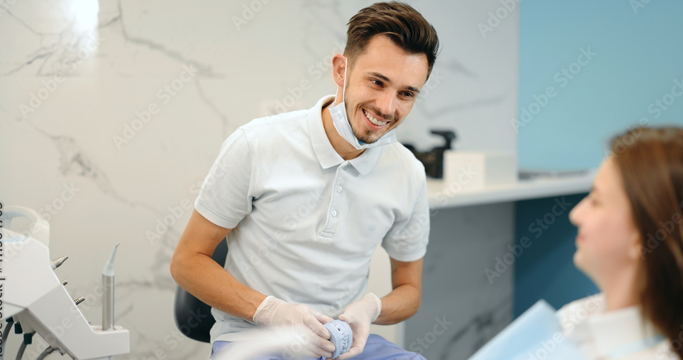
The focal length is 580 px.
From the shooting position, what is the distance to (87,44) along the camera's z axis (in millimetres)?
1602

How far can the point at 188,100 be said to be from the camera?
176 centimetres

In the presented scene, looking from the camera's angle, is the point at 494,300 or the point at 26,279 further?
the point at 494,300

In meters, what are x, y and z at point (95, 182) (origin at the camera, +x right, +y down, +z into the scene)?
(-0.70, 0.01, 1.66)

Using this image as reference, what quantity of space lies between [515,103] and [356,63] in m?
1.61

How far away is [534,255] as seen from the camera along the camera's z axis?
8.66 ft

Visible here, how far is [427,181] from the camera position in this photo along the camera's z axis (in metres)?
2.14

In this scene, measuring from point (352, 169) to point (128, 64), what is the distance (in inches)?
31.8

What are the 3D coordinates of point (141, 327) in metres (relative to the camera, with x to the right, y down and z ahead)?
(-0.61, 0.45, 1.78)

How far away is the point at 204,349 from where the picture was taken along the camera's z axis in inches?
74.0

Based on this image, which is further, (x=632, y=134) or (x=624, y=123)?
(x=624, y=123)

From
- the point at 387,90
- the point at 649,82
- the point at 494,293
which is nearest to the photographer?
the point at 387,90

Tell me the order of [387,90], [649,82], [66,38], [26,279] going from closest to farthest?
[26,279]
[387,90]
[66,38]
[649,82]

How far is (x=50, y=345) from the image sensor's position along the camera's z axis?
1128 mm

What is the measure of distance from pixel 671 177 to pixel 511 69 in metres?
2.01

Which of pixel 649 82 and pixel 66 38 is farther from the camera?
pixel 649 82

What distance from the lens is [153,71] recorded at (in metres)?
1.70

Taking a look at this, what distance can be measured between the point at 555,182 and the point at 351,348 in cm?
122

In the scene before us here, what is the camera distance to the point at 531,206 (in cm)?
260

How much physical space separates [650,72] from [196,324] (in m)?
1.96

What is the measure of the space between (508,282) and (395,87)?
1.80 metres

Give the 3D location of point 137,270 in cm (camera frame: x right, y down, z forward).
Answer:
(-62, 28, 176)

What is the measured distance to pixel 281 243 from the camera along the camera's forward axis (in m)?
1.23
